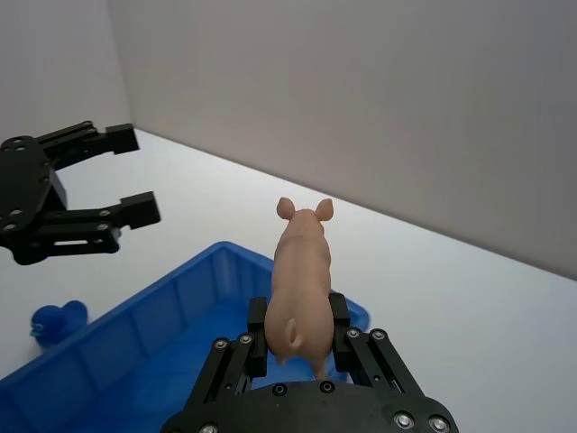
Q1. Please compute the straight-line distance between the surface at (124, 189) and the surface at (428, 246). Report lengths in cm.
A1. 51.0

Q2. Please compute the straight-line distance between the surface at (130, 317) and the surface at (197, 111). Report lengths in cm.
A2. 53.8

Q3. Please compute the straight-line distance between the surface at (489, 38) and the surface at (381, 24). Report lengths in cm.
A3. 12.9

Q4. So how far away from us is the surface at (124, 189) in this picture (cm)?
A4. 62.7

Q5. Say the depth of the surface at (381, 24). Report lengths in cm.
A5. 45.0

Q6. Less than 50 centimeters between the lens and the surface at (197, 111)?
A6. No

